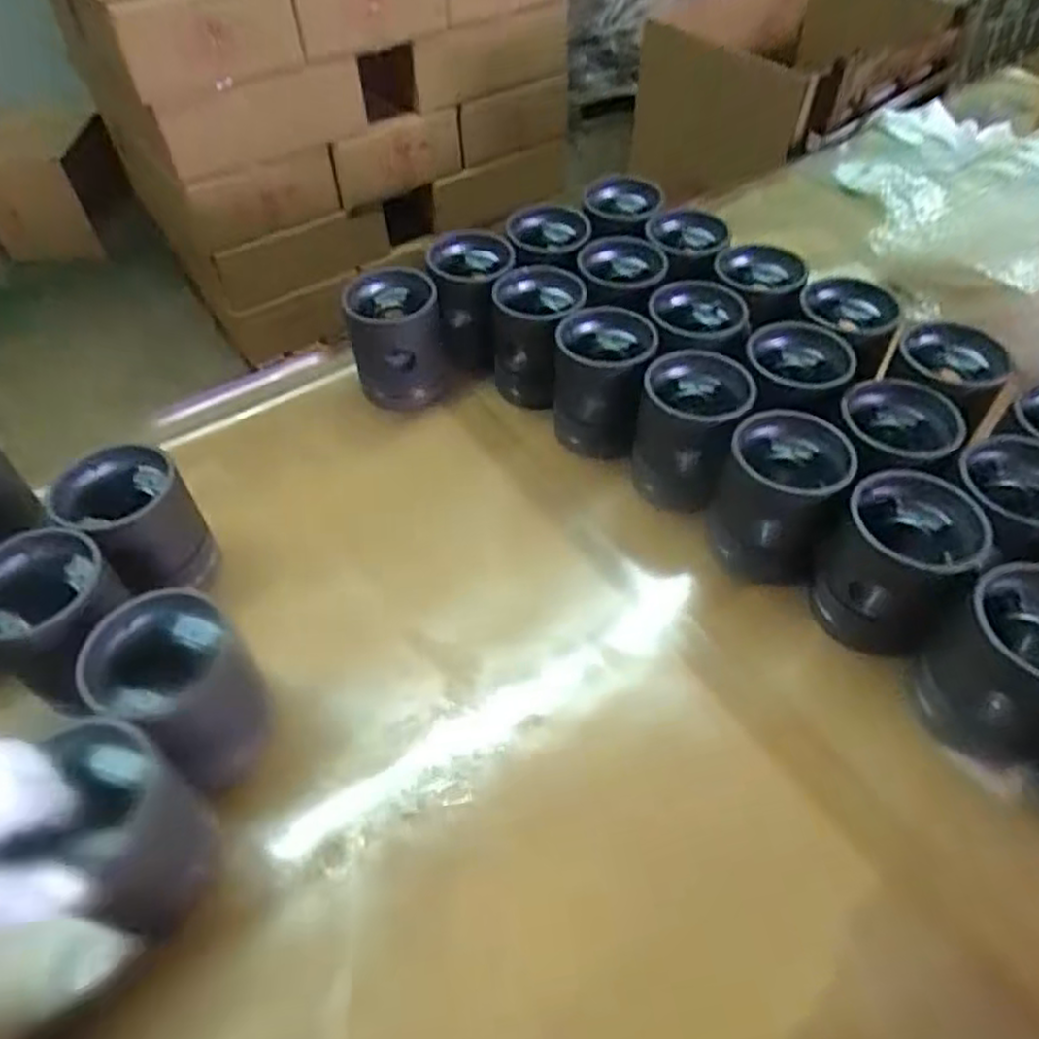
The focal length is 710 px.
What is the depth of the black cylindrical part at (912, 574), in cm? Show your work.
Endpoints: (958, 488), (829, 635)
True size ≈ 14.7 cm
Size in the image = √((958 - 829)² + (635 - 488)²) = 196 px
Distance from the camera = focal length × true size / size in the image = 710 × 14.7 / 196 = 53.2 cm
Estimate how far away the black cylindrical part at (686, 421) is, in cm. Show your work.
Endpoints: (693, 349), (693, 512)
True size ≈ 14.5 cm
Size in the image = 512 - 349 = 163 px
Distance from the camera = focal length × true size / size in the image = 710 × 14.5 / 163 = 63.2 cm
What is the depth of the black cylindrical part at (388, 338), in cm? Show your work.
Endpoints: (384, 266), (408, 411)
True size ≈ 15.1 cm
Size in the image = √((408 - 384)² + (411 - 266)²) = 147 px
Distance from the camera = focal length × true size / size in the image = 710 × 15.1 / 147 = 72.9 cm
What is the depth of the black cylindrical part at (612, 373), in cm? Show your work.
Endpoints: (605, 306), (605, 459)
True size ≈ 14.7 cm
Size in the image = 459 - 306 = 153 px
Distance from the camera = focal length × true size / size in the image = 710 × 14.7 / 153 = 68.2 cm
